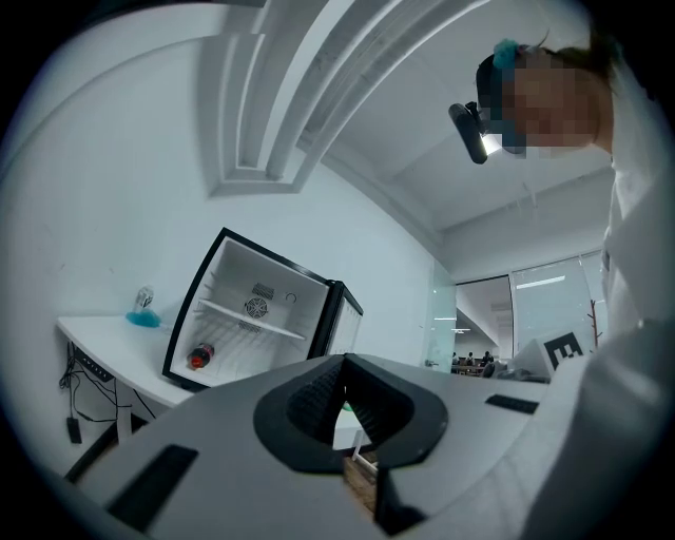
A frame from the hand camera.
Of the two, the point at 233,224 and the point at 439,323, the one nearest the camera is the point at 233,224.
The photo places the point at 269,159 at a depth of 0.95m.
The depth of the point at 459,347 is 4.26m.
